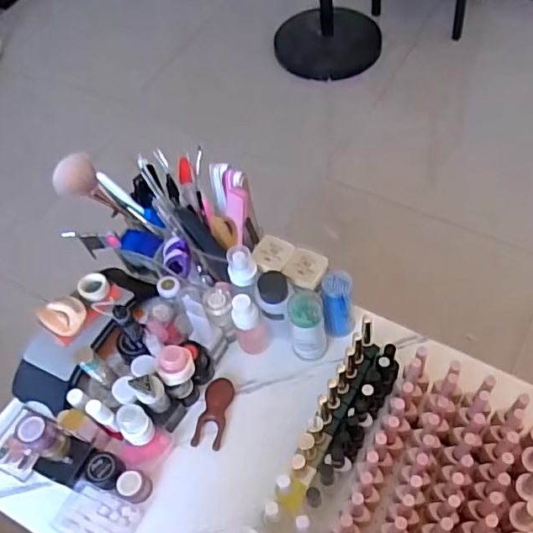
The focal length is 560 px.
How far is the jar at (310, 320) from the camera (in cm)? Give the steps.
Edges: (300, 289), (312, 361)
Real span parallel to the image plane ≈ 9.3 cm
Apparent span = √((312 - 300)² + (361 - 289)²) = 73 px
Depth = focal length × real span / apparent span = 560 × 9.3 / 73 = 71.3 cm
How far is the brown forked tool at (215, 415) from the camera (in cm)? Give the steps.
Edges: (231, 381), (212, 449)
Real span parallel to the image plane ≈ 9.0 cm
Apparent span = √((231 - 212)² + (449 - 381)²) = 71 px
Depth = focal length × real span / apparent span = 560 × 9.0 / 71 = 71.0 cm
